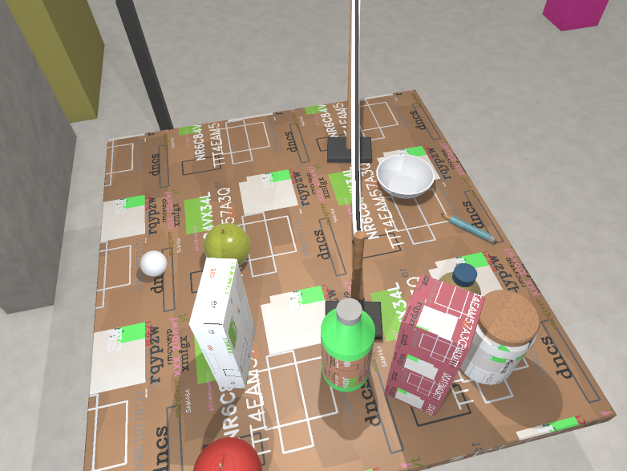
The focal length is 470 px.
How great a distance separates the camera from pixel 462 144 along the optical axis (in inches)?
79.42

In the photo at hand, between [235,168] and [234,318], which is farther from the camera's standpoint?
[235,168]

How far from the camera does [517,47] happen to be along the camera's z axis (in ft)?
8.118

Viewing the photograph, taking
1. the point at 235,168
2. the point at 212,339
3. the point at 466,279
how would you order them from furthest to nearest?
1. the point at 235,168
2. the point at 466,279
3. the point at 212,339

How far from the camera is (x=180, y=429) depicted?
0.644m

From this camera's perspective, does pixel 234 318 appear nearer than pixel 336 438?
Yes

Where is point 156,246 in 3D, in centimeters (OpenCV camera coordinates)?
(-27.7, 2.0, 84.1)

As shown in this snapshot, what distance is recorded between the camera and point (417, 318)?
1.650 ft

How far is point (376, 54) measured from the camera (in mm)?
2473

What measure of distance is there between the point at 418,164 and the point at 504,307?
15.53 inches

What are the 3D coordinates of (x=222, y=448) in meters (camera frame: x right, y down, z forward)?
(-0.107, 0.250, 0.558)

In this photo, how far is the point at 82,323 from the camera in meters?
1.529

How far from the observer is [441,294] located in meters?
0.520

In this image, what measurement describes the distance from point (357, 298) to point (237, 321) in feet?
0.566

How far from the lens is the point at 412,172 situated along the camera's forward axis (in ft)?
3.036

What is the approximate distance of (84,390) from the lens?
1.392 meters

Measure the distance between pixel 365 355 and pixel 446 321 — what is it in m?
0.135

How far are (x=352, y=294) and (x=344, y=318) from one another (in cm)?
11.8

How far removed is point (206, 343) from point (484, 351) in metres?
0.348

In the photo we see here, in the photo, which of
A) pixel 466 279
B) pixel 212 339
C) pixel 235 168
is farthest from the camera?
pixel 235 168

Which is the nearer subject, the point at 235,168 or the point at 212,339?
the point at 212,339

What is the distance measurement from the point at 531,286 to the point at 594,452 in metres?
0.784

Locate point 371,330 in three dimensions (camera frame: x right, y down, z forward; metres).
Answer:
(0.072, 0.118, 0.587)
